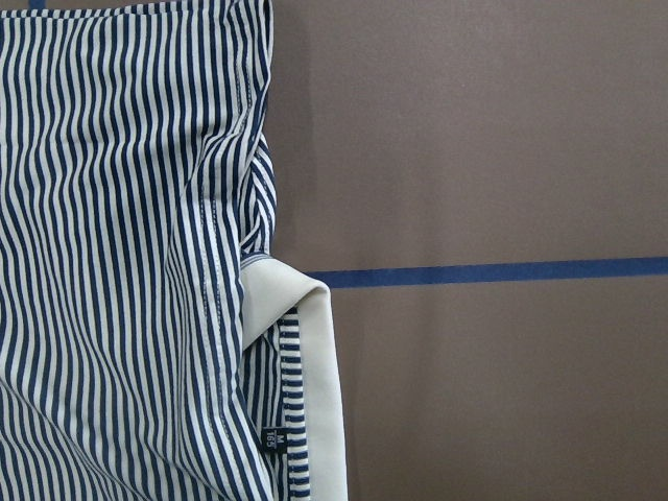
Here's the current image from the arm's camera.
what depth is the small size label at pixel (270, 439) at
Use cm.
25.9 centimetres.
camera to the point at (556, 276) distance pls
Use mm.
I'd estimate 264 millimetres.
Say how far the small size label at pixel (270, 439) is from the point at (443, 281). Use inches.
About 5.0 inches.
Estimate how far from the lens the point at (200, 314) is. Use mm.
Roughly 243 millimetres.
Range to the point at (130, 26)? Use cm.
The point at (130, 26) sits about 26.6 centimetres away.
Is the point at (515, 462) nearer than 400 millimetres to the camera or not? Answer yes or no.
Yes
